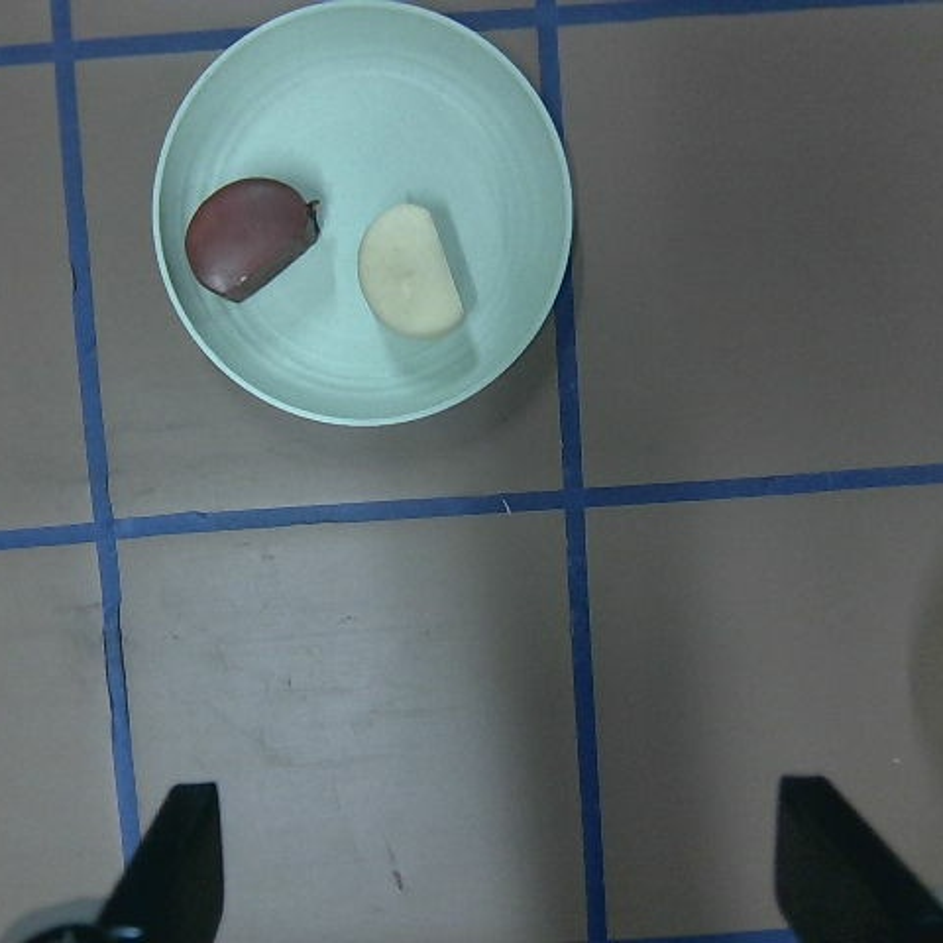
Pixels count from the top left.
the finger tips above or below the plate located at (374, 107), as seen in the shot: below
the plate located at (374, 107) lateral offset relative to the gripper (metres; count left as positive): 0.036
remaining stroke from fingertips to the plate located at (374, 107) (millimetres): 313
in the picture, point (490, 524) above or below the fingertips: above
